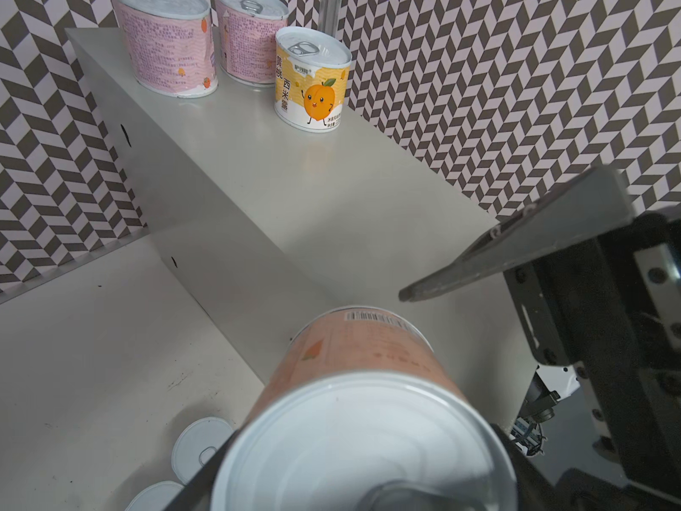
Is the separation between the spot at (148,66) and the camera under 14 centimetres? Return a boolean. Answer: false
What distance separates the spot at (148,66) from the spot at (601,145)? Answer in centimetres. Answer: 68.6 centimetres
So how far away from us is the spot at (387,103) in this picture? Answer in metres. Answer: 0.728 metres
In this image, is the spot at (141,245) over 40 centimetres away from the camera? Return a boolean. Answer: true
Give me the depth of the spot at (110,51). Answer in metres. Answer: 0.320 metres
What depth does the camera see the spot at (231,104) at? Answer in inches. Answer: 12.5 inches
